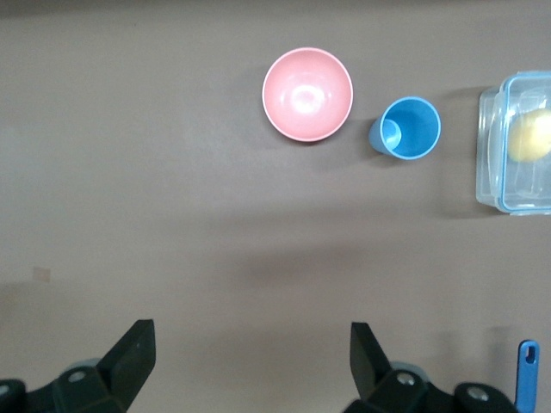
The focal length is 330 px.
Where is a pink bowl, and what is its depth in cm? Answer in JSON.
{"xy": [306, 89], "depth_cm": 53.3}
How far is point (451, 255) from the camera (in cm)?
58.6
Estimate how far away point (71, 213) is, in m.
0.565
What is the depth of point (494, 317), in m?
0.601
